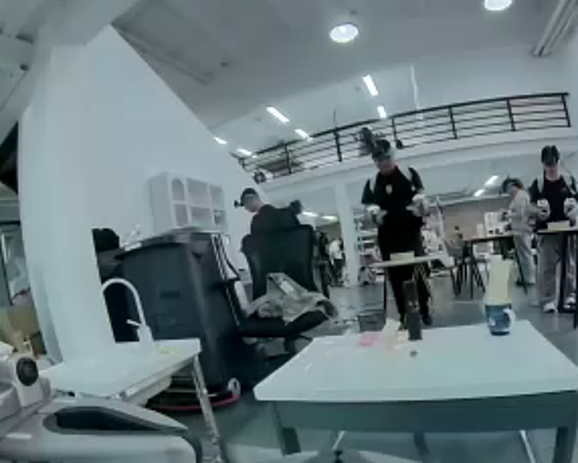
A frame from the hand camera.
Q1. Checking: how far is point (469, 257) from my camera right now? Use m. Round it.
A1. 3.4

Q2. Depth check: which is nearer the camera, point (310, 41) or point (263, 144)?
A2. point (310, 41)

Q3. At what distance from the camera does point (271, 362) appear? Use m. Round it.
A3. 2.1

